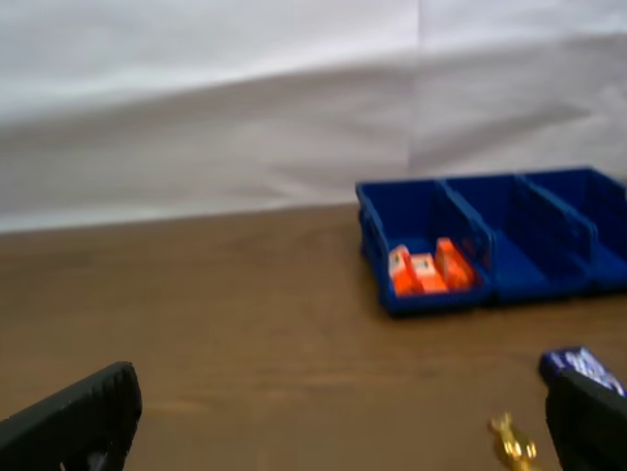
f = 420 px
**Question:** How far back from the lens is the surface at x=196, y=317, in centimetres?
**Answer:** 42.1 cm.

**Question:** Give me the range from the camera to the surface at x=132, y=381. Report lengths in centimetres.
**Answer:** 10.1 cm.

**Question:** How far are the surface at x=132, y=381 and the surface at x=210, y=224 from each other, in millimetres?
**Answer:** 516 mm.

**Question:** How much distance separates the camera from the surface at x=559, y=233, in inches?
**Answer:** 16.4 in.

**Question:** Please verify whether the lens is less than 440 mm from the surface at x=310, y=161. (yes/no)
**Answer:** No.

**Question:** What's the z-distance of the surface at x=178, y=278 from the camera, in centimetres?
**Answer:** 48.6 cm.

